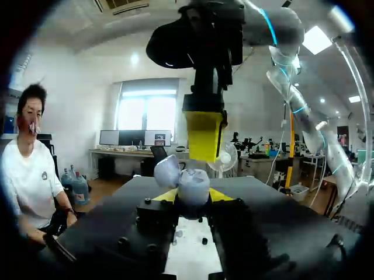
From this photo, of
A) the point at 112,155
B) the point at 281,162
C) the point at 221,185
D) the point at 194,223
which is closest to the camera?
the point at 194,223

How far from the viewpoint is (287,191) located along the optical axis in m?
0.710

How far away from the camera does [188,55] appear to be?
0.375 feet

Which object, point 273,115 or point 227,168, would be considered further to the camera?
point 273,115

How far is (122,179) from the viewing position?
2.342 m

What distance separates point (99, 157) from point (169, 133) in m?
1.814

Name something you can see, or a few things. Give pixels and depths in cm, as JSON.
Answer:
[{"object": "case", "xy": [193, 185], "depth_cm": 8.8}]

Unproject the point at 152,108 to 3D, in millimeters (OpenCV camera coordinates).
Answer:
(-961, -839, 2799)

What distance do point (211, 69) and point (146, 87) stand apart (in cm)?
314.6

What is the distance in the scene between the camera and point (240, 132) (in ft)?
8.857

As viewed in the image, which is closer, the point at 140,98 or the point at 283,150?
the point at 283,150

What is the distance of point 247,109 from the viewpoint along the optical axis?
2.677 m

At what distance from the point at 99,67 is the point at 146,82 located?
4.267ft

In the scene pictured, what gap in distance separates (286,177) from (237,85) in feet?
8.448

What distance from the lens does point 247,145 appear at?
5.704 ft

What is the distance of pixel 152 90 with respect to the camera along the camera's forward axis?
2.711 m

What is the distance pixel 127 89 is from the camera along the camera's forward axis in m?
2.680

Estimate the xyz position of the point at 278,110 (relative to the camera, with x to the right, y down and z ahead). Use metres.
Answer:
(2.301, -0.853, 2.656)
